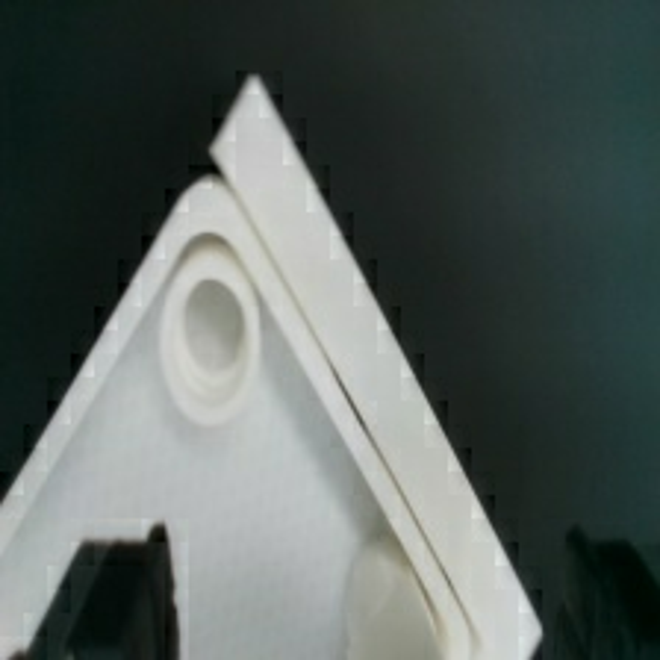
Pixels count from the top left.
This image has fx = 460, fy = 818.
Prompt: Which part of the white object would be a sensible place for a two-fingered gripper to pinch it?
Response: its straight raised edge

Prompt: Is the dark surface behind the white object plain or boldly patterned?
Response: plain

Prompt: What's the camera depth reading for the surface at (x=319, y=570)? I need it in cm. Just the number.
Response: 20.2

Prompt: Less than 40 cm from the camera: is that where the surface at (x=190, y=331) is? (yes/no)
Response: Yes.

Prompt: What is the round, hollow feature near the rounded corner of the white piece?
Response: a raised ring with a hole

